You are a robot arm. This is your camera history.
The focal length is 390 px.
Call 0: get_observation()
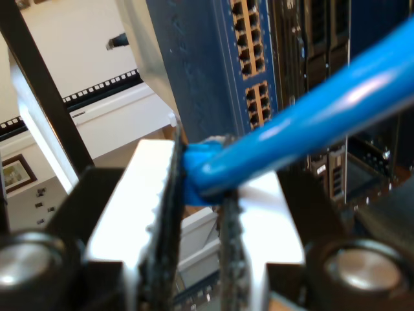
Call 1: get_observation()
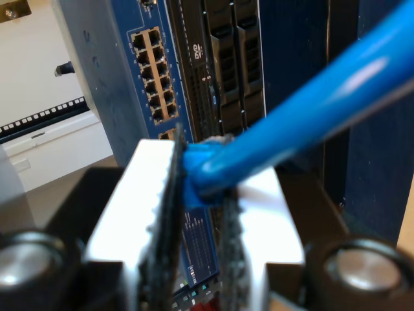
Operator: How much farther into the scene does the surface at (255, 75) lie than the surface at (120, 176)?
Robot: Approx. 0.304m
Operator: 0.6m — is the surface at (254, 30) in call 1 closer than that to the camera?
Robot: Yep
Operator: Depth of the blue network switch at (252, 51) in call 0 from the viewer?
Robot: Approx. 0.378m
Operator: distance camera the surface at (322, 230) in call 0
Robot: Approx. 0.076m
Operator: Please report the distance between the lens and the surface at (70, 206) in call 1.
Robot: Approx. 0.080m
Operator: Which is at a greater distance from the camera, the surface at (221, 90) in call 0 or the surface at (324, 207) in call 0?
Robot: The surface at (221, 90) in call 0
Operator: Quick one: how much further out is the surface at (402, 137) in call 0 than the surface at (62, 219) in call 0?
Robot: Approx. 0.475m
